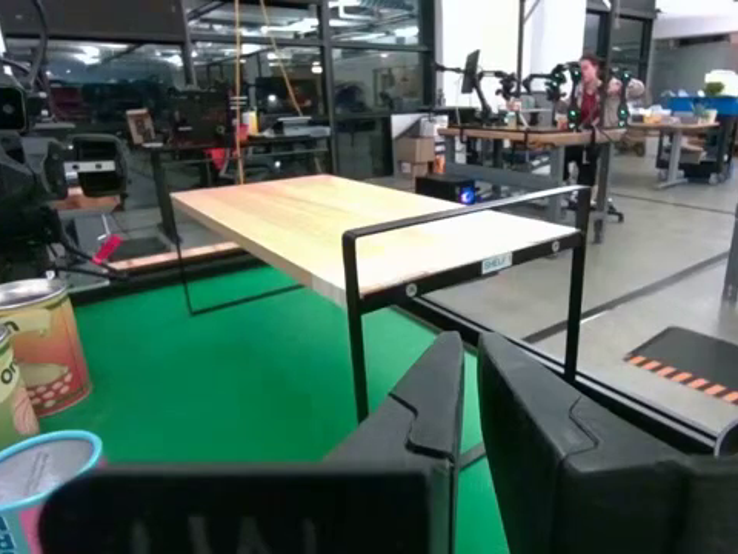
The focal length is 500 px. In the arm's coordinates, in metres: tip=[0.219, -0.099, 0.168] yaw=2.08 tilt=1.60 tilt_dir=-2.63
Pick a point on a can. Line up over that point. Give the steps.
Can: pixel (25, 305)
Where the gripper would land: below the picture
Error right in the picture ≈ -0.322 m
Error up in the picture ≈ 0.256 m
Picture right, in the arm's axes = (cos(yaw), sin(yaw)) = (cos(2.08), sin(2.08)) = (-0.487, 0.873)
Picture up, in the arm's axes = (-sin(yaw), cos(yaw)) = (-0.873, -0.487)
Move = error right * picture right + error up * picture up = -0.322 * (-0.487, 0.873) + 0.256 * (-0.873, -0.487) = (-0.067, -0.406) m
Target = tip + move = (0.219, -0.099) + (-0.067, -0.406) = (0.152, -0.505) m
Length of the move = sqrt((-0.067)^2 + (-0.406)^2) = 0.411 m
Lined up already (within 0.02 m)? 0.411 >= 0.02, so no
